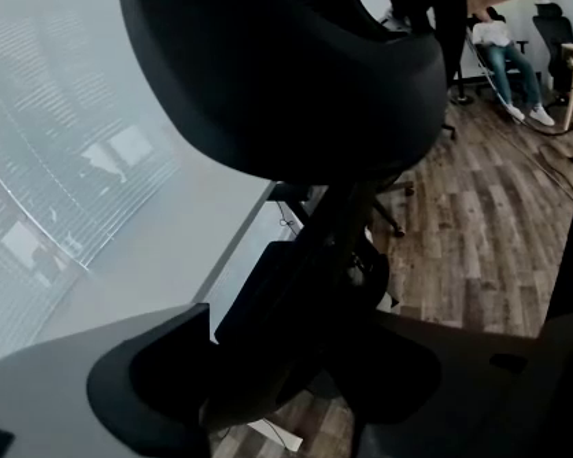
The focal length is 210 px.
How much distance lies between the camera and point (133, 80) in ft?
2.006

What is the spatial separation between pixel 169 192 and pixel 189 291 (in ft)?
1.786

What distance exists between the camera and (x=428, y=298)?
2.993 ft

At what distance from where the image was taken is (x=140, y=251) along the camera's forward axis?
0.509m

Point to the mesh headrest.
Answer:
(272, 13)

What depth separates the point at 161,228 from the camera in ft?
1.758

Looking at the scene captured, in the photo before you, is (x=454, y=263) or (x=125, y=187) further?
(x=454, y=263)

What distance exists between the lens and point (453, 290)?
87.4 centimetres

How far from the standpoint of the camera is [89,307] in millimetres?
470

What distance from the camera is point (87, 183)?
0.538 m

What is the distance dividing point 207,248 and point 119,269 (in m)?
0.385

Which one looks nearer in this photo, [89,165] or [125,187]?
[89,165]

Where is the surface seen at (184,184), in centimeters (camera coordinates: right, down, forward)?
(-37.1, -15.9, 68.5)

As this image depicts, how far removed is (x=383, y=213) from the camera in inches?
48.83

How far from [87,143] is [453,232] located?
1.814 meters

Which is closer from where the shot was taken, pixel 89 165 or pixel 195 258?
pixel 195 258

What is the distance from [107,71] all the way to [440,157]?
2.211 metres

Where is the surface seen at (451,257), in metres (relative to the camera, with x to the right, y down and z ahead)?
(0.895, 0.167, 0.974)

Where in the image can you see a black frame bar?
(299, 276)
